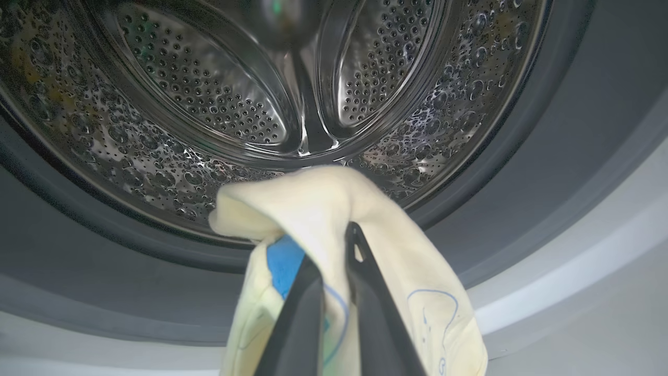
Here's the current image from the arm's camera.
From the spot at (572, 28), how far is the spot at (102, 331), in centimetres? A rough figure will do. 29
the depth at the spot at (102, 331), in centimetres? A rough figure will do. 15
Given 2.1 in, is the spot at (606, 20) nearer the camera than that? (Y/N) N
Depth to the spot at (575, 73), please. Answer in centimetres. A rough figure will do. 10
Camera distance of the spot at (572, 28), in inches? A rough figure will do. 4
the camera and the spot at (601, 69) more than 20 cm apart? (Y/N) N
